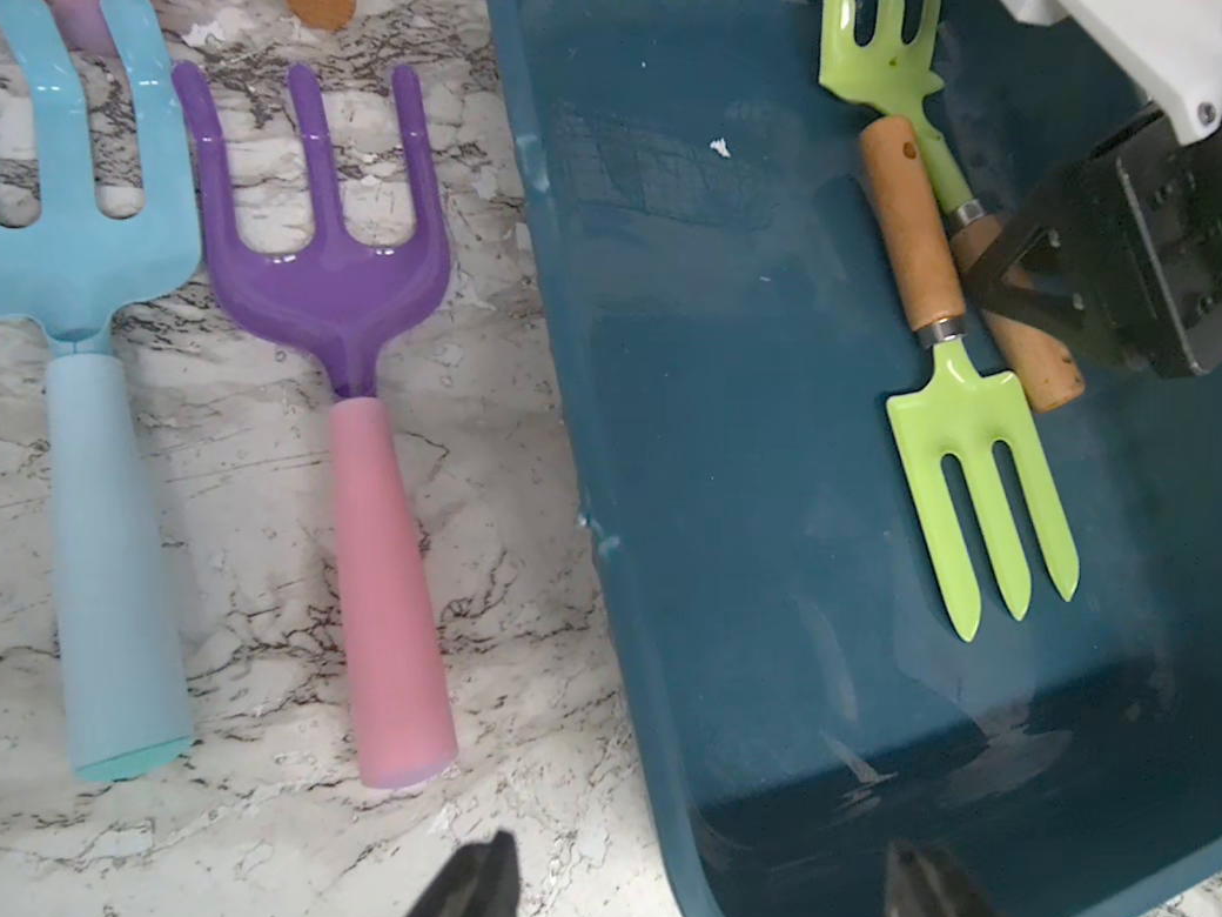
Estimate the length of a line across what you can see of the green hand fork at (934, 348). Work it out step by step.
True size ≈ 18.8 cm
Opposite edges: (863, 131), (1023, 615)
Apparent size = √((1023 − 863)² + (615 − 131)²) = 510 px
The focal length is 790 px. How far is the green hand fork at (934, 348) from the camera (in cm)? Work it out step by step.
Depth = focal length × true size / apparent size = 790 × 18.8 / 510 = 29.1 cm
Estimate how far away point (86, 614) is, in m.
0.195
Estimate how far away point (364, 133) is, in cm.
27.6
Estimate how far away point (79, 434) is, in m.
0.207
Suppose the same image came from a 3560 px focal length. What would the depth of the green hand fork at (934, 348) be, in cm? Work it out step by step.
Depth = focal length × true size / apparent size = 3560 × 18.8 / 510 = 131.2 cm
